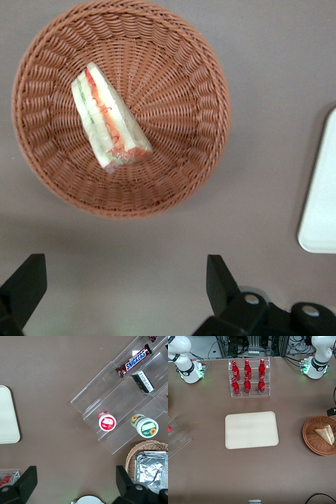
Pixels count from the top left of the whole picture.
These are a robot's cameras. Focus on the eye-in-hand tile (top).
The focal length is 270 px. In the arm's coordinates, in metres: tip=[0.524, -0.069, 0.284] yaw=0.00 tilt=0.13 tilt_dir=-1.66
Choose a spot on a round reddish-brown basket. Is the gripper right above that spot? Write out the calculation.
Round reddish-brown basket: pixel (190, 159)
Spot straight below the gripper: (141, 153)
Gap right in the picture ~ 0.073 m
Gap up in the picture ~ -0.008 m
Picture right, in the arm's axes = (cos(yaw), sin(yaw)) = (cos(0.00), sin(0.00)) = (1.000, 0.000)
Picture up, in the arm's axes = (-sin(yaw), cos(yaw)) = (0.000, 1.000)
Move = gap right * picture right + gap up * picture up = 0.073 * (1.000, 0.000) + (-0.008) * (0.000, 1.000) = (0.073, -0.008) m
Goal = tip + move = (0.524, -0.069) + (0.073, -0.008) = (0.597, -0.077) m
Distance to move = sqrt(0.073**2 + (-0.008)**2) = 0.073 m
Lined up (within 0.02 m)? 0.073 >= 0.02, so no
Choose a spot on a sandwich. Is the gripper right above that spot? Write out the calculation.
Sandwich: pixel (107, 118)
Spot straight below the gripper: (141, 153)
Gap right in the picture ~ -0.036 m
Gap up in the picture ~ 0.063 m
Picture right, in the arm's axes = (cos(yaw), sin(yaw)) = (cos(0.00), sin(0.00)) = (1.000, 0.000)
Picture up, in the arm's axes = (-sin(yaw), cos(yaw)) = (0.000, 1.000)
Move = gap right * picture right + gap up * picture up = -0.036 * (1.000, 0.000) + 0.063 * (0.000, 1.000) = (-0.036, 0.063) m
Goal = tip + move = (0.524, -0.069) + (-0.036, 0.063) = (0.488, -0.006) m
Distance to move = sqrt((-0.036)**2 + 0.063**2) = 0.073 m
Lined up (within 0.02 m)? 0.073 >= 0.02, so no
